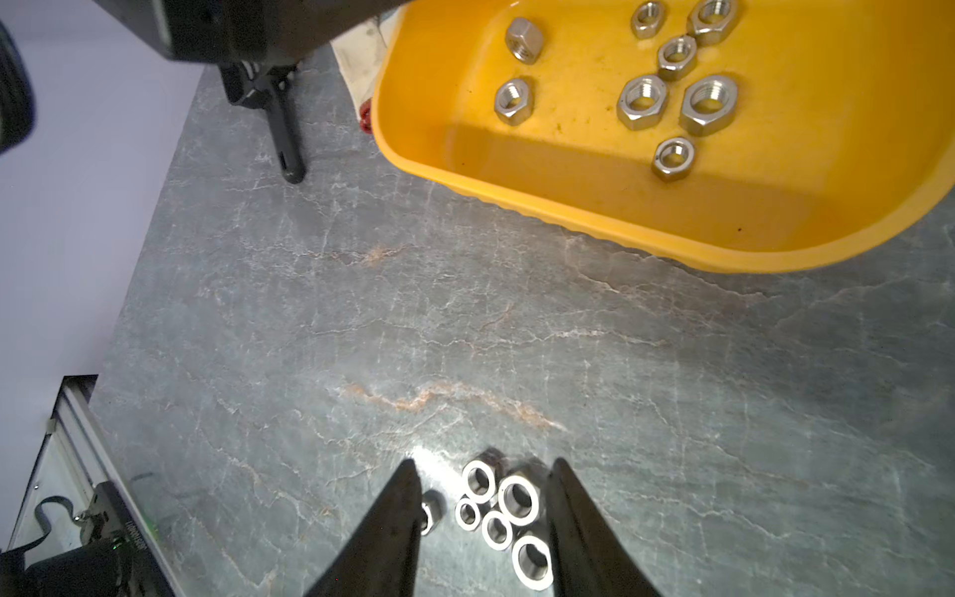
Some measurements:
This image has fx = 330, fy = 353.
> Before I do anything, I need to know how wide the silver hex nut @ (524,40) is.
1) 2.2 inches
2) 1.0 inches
2
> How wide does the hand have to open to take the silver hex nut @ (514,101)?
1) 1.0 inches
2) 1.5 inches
1
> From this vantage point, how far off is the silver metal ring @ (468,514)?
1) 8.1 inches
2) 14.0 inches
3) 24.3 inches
1
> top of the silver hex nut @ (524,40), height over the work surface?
0.8 inches
